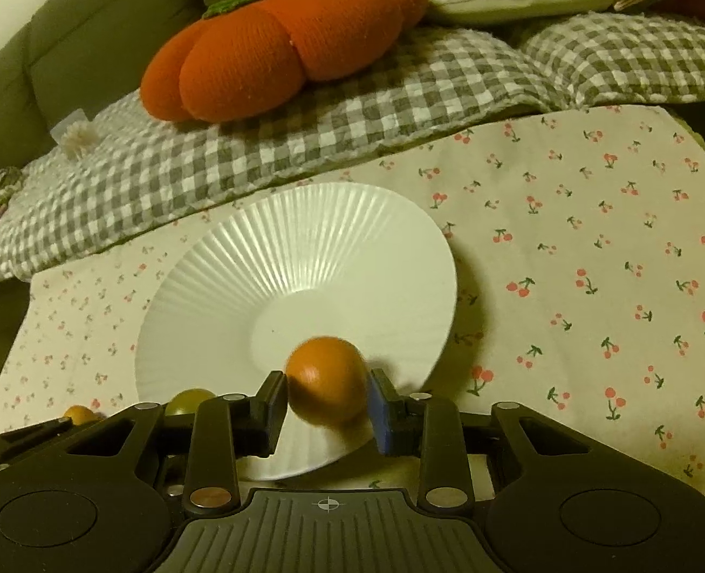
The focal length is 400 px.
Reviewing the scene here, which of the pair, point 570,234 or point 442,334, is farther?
point 570,234

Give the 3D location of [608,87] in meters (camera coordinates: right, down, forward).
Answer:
(0.244, -0.185, 0.288)

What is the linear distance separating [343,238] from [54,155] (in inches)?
36.37

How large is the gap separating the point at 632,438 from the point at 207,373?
0.251 metres

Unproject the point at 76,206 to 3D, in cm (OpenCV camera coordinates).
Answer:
(-35.6, -10.4, 42.6)

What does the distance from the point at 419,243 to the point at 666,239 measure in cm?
17.6

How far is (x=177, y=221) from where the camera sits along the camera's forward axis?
397 mm

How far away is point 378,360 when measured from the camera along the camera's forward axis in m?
0.212

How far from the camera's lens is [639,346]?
7.15 inches

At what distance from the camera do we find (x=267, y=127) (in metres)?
0.380

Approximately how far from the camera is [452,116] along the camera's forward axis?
32.8cm

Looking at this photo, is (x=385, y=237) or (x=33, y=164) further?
(x=33, y=164)

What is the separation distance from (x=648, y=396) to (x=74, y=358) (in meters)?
0.461

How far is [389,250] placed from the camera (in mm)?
252

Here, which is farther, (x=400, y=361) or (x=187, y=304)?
(x=187, y=304)

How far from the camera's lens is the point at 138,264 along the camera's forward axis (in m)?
0.387

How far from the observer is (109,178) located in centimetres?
42.0
